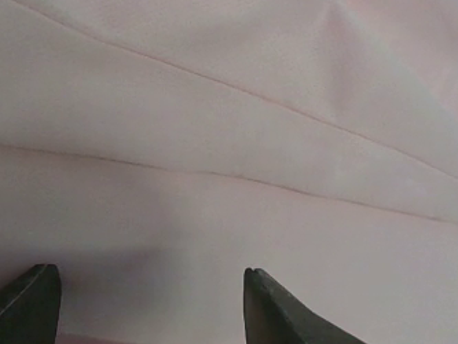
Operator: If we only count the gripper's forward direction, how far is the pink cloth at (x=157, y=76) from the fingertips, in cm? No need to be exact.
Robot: 5 cm
